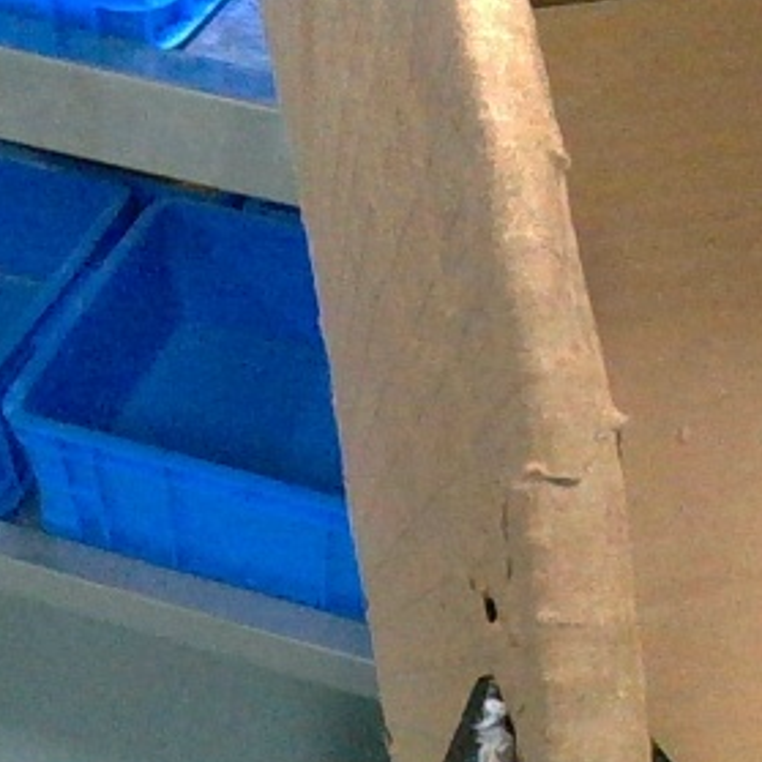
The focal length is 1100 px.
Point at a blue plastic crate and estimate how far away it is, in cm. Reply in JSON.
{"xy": [189, 468], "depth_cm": 85.4}
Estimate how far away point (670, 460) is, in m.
0.272
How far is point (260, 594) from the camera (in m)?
0.958
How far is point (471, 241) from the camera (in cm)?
8.0
